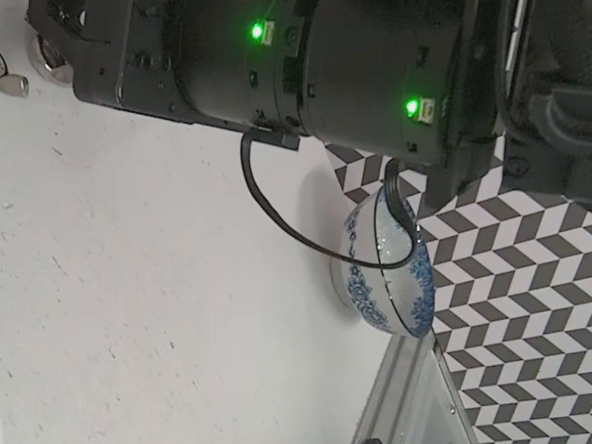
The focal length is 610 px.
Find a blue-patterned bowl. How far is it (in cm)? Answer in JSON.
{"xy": [389, 296], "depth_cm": 44.6}
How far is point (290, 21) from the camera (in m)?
0.203
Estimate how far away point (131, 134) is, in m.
0.331
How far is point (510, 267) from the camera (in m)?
0.570
